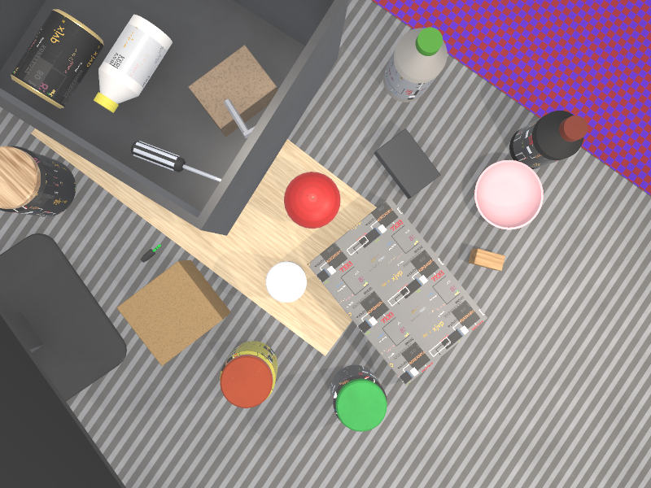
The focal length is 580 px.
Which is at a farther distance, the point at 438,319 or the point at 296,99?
the point at 438,319

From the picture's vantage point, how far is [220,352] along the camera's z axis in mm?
831

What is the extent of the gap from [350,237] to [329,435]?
287 millimetres

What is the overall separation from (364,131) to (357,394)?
1.212ft

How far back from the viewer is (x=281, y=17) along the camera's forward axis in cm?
78.6

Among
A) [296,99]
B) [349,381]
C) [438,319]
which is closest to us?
[296,99]

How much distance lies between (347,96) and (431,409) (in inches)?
18.44

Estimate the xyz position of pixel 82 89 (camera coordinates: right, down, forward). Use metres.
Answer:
(-0.343, -0.218, 0.823)

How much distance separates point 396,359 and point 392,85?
379 mm

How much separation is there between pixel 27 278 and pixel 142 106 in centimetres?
28.9

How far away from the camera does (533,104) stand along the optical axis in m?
1.663

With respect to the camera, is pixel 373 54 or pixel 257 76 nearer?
pixel 257 76

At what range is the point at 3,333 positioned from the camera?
2.349 feet

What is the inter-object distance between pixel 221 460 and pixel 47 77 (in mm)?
569

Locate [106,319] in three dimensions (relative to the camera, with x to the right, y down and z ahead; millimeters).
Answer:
(-306, 105, 815)

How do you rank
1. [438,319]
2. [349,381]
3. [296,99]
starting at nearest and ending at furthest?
[296,99] < [349,381] < [438,319]

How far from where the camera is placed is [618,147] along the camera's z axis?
167.3cm

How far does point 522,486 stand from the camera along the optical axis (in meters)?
0.847

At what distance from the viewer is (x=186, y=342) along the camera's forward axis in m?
0.741

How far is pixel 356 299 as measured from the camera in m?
0.808

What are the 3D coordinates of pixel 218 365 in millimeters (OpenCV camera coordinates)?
(-152, 173, 830)

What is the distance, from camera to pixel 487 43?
1.660 metres
